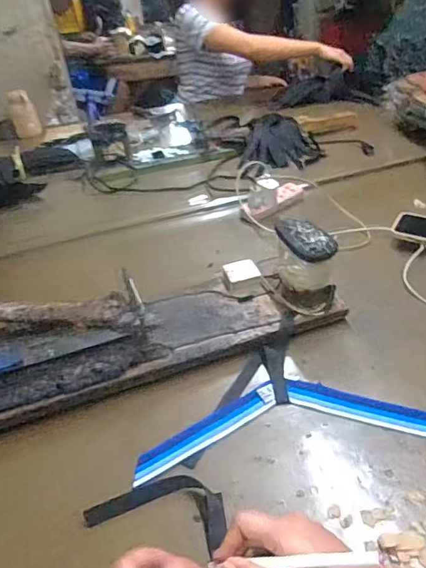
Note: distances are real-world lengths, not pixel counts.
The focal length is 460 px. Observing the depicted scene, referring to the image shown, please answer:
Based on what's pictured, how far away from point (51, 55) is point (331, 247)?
58.02 inches

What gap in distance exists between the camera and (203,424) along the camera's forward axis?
21.32 inches

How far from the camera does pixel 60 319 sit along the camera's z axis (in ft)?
1.987

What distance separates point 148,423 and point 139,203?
648mm

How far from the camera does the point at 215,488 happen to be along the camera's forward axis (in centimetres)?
48.1

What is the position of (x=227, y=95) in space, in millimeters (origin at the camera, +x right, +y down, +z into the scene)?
(63, -781, 1864)

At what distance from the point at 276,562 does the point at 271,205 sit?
0.684 meters

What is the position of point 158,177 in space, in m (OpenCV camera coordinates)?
(-0.135, -0.269, 1.153)

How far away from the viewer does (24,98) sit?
1554 mm

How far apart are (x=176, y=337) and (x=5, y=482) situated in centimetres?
24.6

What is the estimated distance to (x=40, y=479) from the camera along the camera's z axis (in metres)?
0.514

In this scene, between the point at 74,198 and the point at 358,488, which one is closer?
the point at 358,488

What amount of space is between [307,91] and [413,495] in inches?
59.04

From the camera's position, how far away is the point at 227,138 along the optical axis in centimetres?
123.8

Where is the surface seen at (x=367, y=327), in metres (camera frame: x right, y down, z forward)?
(0.218, 0.060, 0.632)

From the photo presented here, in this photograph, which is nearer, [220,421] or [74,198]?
[220,421]

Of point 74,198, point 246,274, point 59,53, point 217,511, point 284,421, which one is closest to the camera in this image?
point 217,511

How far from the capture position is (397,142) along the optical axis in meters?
1.321

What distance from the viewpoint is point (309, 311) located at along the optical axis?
2.070 ft

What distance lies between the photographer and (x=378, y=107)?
153.4 centimetres

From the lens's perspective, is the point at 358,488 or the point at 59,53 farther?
the point at 59,53

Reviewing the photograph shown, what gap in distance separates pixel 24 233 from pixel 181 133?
2.286 feet

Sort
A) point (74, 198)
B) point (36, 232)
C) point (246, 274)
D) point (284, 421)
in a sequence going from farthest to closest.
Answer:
point (74, 198) → point (36, 232) → point (246, 274) → point (284, 421)
